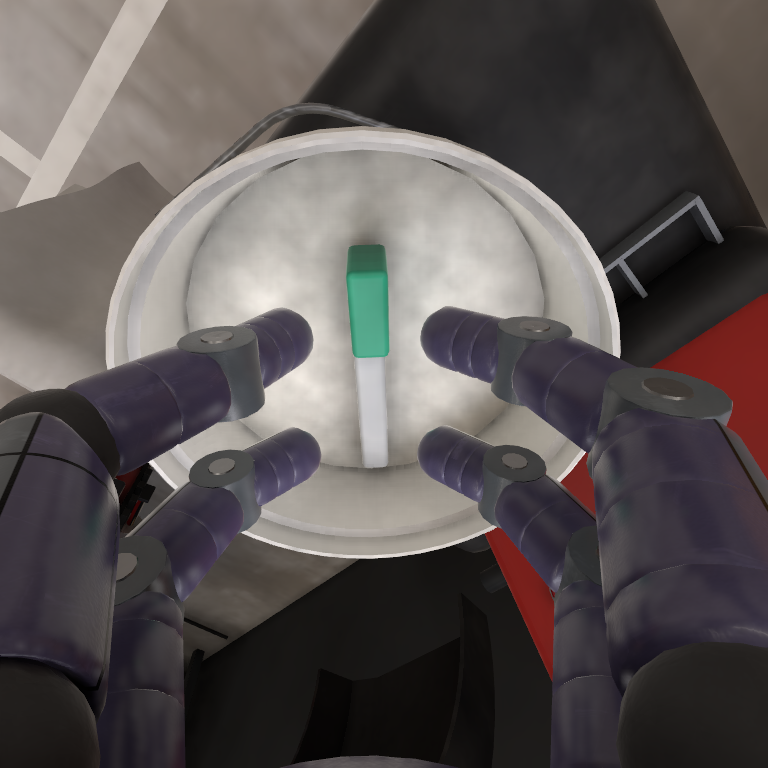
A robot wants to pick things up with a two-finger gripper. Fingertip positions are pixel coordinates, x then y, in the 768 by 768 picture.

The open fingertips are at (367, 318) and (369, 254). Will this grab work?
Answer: No

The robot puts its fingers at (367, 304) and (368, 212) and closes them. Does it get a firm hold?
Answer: No

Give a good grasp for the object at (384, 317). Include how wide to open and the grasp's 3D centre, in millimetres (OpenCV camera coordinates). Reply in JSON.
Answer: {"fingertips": [[329, 288], [407, 285]], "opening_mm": 39, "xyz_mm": [-8, -48, 222]}

